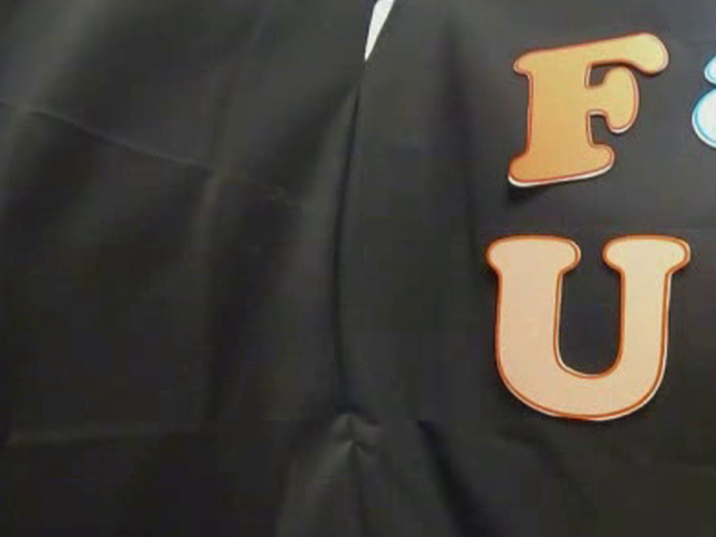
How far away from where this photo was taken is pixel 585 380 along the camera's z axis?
81.6cm

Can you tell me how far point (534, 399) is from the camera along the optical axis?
34.01 inches

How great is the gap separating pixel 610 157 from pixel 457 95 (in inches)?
14.70

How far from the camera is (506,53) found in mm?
1080

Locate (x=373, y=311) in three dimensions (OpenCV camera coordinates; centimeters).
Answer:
(2.7, 8.4, 104.3)

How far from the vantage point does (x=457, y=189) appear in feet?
3.45

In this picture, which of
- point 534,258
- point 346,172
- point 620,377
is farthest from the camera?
point 346,172

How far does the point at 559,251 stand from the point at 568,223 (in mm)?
54

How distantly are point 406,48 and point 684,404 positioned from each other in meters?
0.97

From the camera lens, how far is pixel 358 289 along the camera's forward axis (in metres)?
1.06

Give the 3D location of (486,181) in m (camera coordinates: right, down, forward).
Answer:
(0.224, -0.175, 1.017)

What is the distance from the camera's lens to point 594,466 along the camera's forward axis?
778mm

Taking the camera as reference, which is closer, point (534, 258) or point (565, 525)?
point (565, 525)

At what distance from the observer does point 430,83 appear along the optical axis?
1146 millimetres

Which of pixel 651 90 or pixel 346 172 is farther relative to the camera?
pixel 346 172

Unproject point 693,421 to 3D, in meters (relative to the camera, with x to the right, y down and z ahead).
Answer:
(0.457, 0.251, 0.695)

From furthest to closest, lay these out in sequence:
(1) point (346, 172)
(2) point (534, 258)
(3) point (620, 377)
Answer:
(1) point (346, 172)
(2) point (534, 258)
(3) point (620, 377)

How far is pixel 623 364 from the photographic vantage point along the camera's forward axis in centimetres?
78.1

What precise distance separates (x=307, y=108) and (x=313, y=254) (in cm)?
28.7

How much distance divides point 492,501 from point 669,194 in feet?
2.10

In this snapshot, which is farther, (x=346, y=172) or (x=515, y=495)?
(x=346, y=172)

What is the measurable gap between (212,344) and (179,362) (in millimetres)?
68

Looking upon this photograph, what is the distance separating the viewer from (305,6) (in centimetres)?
99.6
